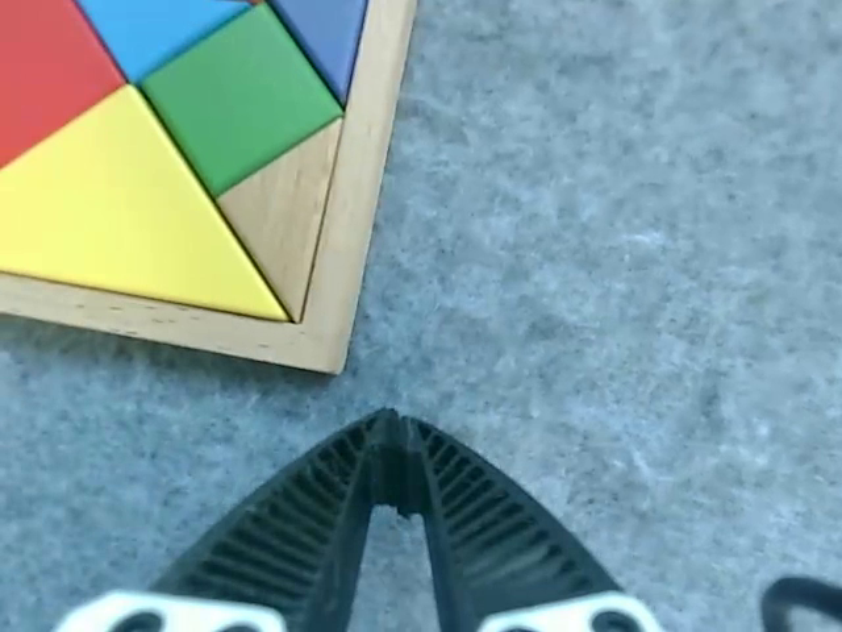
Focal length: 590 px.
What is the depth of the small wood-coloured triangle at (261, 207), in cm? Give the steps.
Physical span ~ 2.3 cm
Edges: (219, 199), (320, 220)
Span in the image = sqrt((320 - 219)**2 + (220 - 199)**2) = 103 px
Distance from the camera = focal length * physical span / span in the image = 590 * 2.3 / 103 = 13.2 cm
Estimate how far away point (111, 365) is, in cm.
13.9
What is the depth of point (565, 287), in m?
0.137
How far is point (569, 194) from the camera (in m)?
0.140
